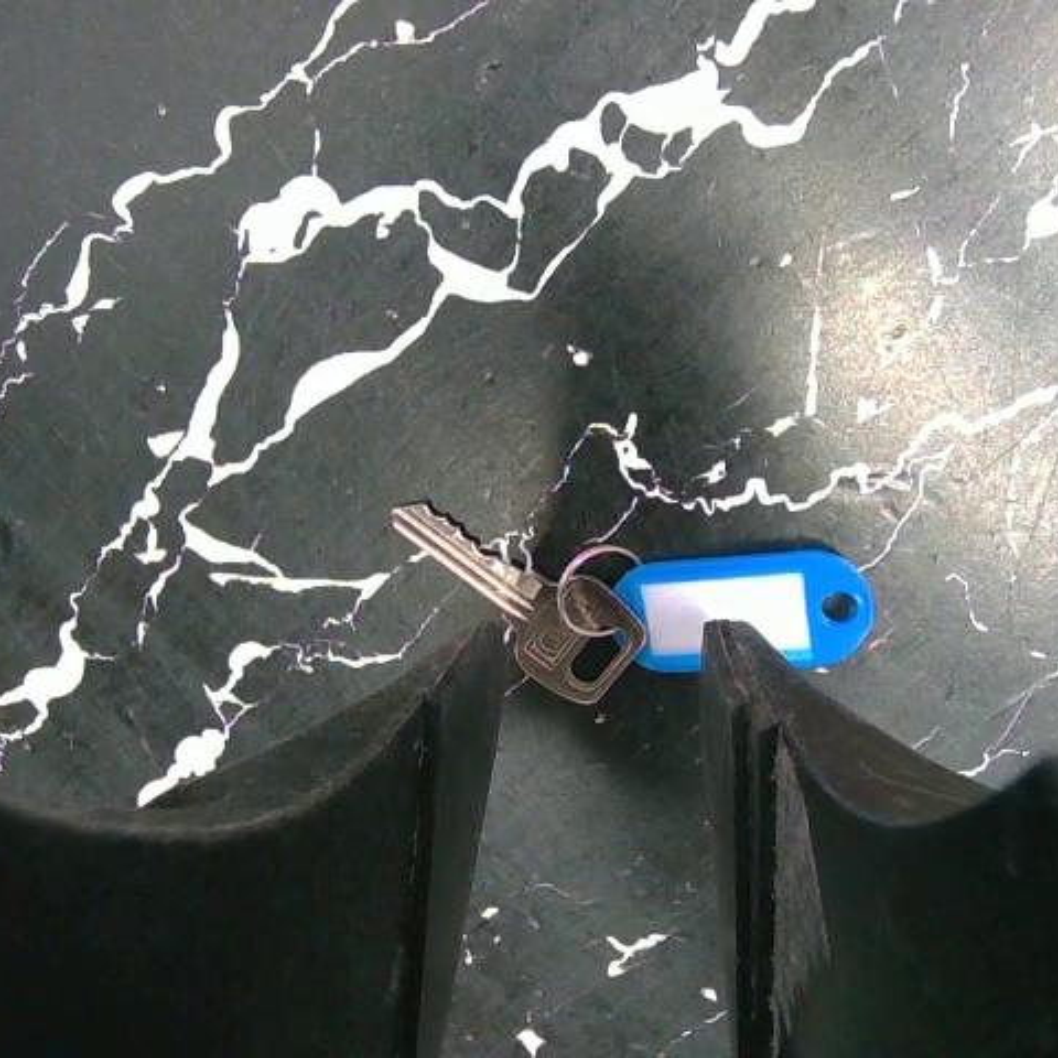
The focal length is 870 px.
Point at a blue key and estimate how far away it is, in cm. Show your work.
Position in the image: (810, 605)
Edge pixels: (636, 614), (874, 606)
Span in pixels = sqrt((874 - 636)^2 + (614 - 606)^2) = 238 px
Physical span: about 4.4 cm
Depth = focal length * physical span / span in pixels = 870 * 4.4 / 238 = 16.1 cm
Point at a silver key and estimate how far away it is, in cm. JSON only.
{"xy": [545, 644], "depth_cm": 16.8}
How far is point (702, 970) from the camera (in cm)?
18.5
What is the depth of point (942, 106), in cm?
14.0
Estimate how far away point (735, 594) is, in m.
0.159
